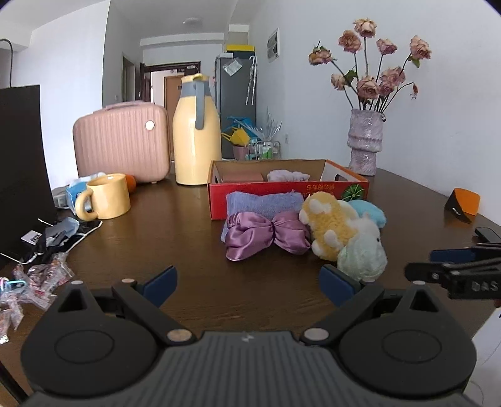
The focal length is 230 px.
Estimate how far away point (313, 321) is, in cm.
21.4
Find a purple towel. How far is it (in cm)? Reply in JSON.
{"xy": [266, 205], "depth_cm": 37.4}
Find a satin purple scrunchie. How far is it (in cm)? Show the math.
Position in the image: (251, 234)
Edges: (225, 237), (308, 229)
Apparent size = √((308 − 225)² + (237 − 229)²) = 83 px
Real size ≈ 11.5 cm
Distance from the camera = focal length × real size ÷ apparent size = 230 × 11.5 ÷ 83 = 31.9 cm
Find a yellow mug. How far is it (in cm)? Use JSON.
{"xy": [106, 191], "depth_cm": 41.4}
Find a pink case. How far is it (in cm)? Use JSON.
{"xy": [115, 139], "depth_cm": 56.4}
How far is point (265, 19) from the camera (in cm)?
216.5
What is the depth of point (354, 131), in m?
0.745
